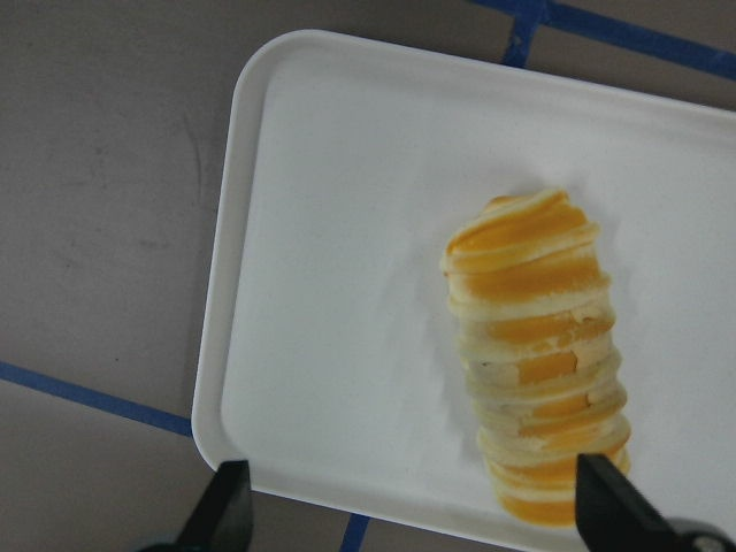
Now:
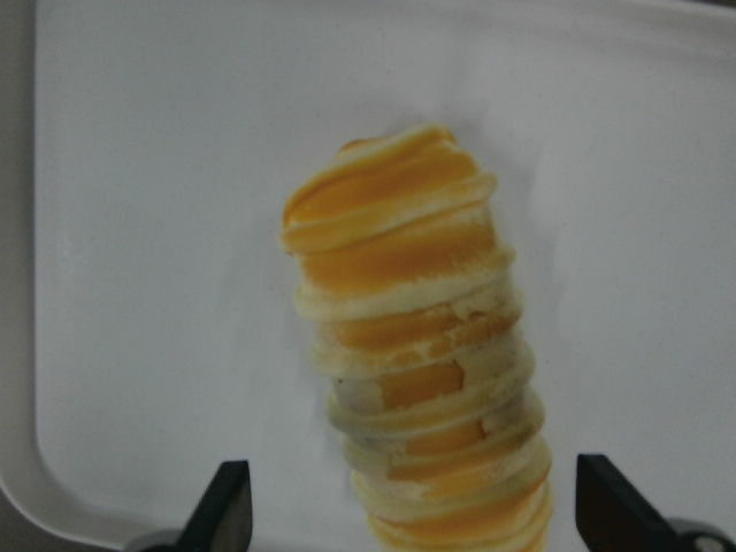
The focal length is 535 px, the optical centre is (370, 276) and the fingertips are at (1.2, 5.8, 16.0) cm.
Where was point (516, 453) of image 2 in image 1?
[610, 420]
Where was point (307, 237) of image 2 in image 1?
[475, 262]
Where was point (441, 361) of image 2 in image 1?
[563, 351]
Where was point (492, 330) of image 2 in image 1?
[598, 331]
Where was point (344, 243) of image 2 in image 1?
[502, 267]
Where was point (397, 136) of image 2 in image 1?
[536, 196]
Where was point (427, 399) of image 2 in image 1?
[551, 378]
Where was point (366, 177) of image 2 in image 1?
[517, 224]
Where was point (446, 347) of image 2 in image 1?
[568, 341]
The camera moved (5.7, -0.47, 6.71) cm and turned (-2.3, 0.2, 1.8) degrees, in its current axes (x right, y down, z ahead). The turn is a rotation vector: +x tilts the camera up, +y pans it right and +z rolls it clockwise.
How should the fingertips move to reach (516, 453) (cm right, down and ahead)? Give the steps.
Match in image 1: (610, 420)
Lens distortion: small
Corrected for the turn = (610, 420) rotated by (2.3, -0.2, -1.8) degrees = (609, 390)
Disparity in x = 609 - 516 = 93 px
Pixels from centre = 609 - 370 = 239 px
Depth = (focal length * move right - pixels from centre * move ahead) / disparity = (535 * 5.7 - 239 * 6.71) / 93 = (3049.5 - 1603.69) / 93 = 1445.81 / 93 = 15.5 cm
Right of the camera = (x - centre x) * depth / focal length = (516 - 370) * 15.5 / 535 = 4.2 cm
Down from the camera = (y - centre y) * depth / focal length = (453 - 276) * 15.5 / 535 = 5.1 cm
From the fingertips = (right, down, depth) - fingertips = (4.2, 5.1, 15.5) - (1.2, 5.8, 16.0) = (3.0, -0.7, -0.5) cm
Between the fingers? maybe
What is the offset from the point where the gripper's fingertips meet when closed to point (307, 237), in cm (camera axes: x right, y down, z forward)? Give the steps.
Match in image 1: (475, 262)
Lens distortion: small
Corrected for the turn = (475, 262) rotated by (2.3, -0.2, -1.8) degrees = (472, 237)
Disparity in x = 472 - 307 = 165 px
Pixels from centre = 472 - 370 = 102 px
Depth = (focal length * move right - pixels from centre * move ahead) / disparity = (535 * 5.7 - 102 * 6.71) / 165 = (3049.5 - 684.42) / 165 = 2365.08 / 165 = 14.3 cm
Right of the camera = (x - centre x) * depth / focal length = (307 - 370) * 14.3 / 535 = -1.7 cm
Down from the camera = (y - centre y) * depth / focal length = (237 - 276) * 14.3 / 535 = -1.0 cm
From the fingertips = (right, down, depth) - fingertips = (-1.7, -1.0, 14.3) - (1.2, 5.8, 16.0) = (-2.9, -6.8, -1.7) cm
Between the fingers? no
